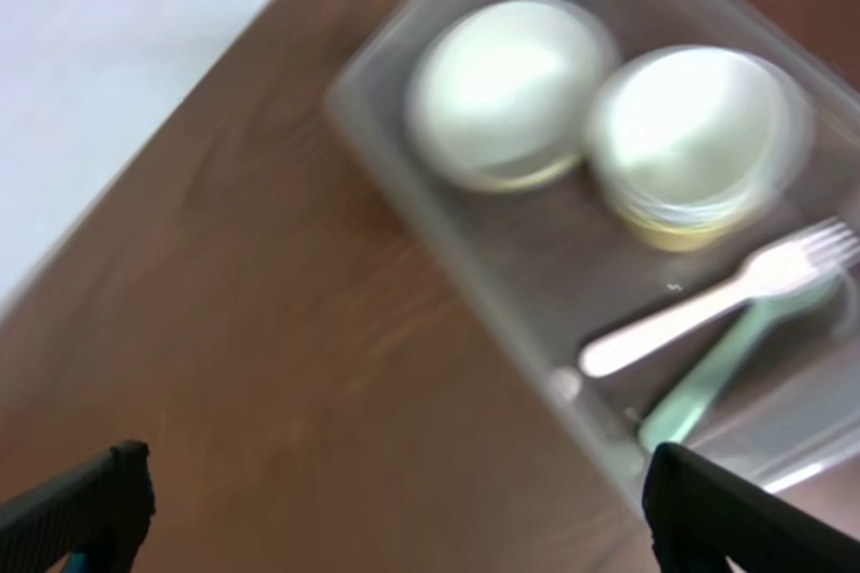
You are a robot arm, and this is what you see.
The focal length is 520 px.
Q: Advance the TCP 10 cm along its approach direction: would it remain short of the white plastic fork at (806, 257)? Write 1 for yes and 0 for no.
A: 1
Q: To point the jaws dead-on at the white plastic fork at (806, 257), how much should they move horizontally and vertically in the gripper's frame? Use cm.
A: The gripper should go 24.2 cm to the right and 4.2 cm down.
